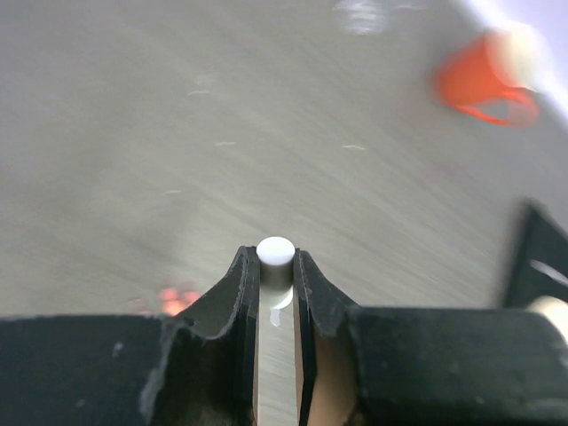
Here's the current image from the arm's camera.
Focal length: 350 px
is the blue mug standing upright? The mug is orange-red, not blue.
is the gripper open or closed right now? The jaws are nearly closed, with a small white-topped object between the tips.
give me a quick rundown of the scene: Two dark gripper fingers come up from the bottom of the view with a small white-topped object between their tips, over a grey surface. An orange-red mug is at the upper right, with a black item partly in view at the right edge. Some small reddish bits sit near the left finger, and the background is blurry.
Give me the depth of the white brush cap at pixel (275, 252). Answer in inches. A rough figure will do. 5
